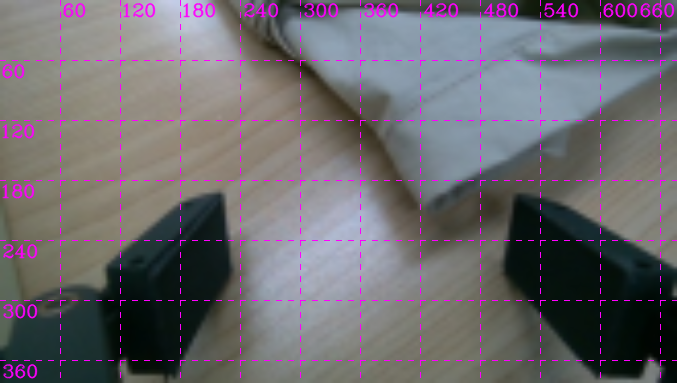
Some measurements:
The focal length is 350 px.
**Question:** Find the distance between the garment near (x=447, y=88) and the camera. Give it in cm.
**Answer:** 8

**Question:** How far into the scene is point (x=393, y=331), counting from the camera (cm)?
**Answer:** 9

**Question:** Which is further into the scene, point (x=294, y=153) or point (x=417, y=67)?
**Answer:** point (x=294, y=153)

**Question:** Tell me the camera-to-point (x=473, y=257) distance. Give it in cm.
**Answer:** 10

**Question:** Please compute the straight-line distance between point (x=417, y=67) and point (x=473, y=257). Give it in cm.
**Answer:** 6

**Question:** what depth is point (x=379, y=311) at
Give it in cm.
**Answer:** 10

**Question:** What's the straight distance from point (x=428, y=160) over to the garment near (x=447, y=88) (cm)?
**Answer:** 2

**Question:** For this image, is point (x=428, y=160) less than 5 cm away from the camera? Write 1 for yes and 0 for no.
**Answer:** 0

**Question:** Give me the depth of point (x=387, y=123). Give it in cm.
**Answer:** 9

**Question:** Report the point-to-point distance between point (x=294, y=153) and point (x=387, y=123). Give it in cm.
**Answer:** 4

